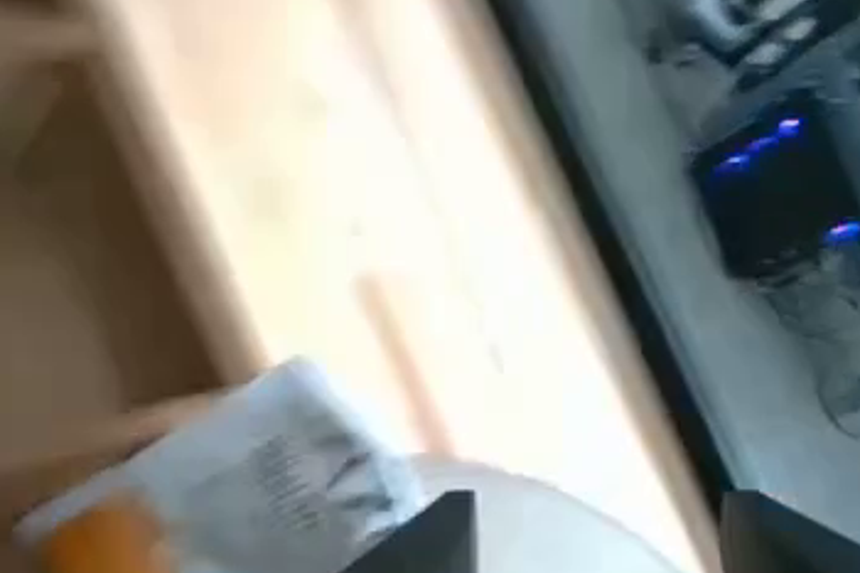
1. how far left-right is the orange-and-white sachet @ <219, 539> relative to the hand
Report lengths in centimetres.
6.2 cm left.
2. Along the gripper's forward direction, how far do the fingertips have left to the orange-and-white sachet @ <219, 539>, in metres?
Approximately 0.017 m.
